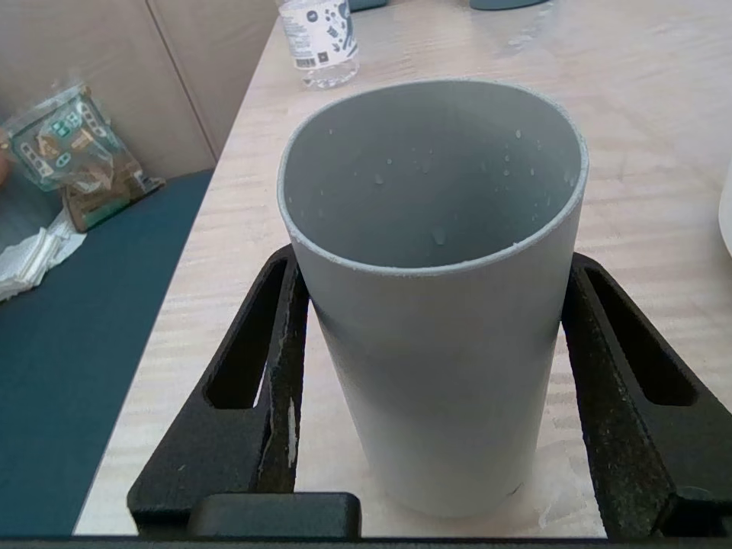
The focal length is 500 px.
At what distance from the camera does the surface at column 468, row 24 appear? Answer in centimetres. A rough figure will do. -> It's 62 centimetres away.
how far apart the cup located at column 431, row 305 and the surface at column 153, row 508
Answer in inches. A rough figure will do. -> About 2 inches, straight-line.
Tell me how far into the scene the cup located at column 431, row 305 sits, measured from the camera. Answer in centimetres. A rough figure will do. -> It's about 8 centimetres away.
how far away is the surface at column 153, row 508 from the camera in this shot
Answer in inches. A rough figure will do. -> About 3 inches from the camera.
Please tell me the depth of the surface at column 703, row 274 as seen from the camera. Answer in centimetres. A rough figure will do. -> 23 centimetres or so.
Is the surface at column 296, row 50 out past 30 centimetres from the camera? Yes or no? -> Yes.
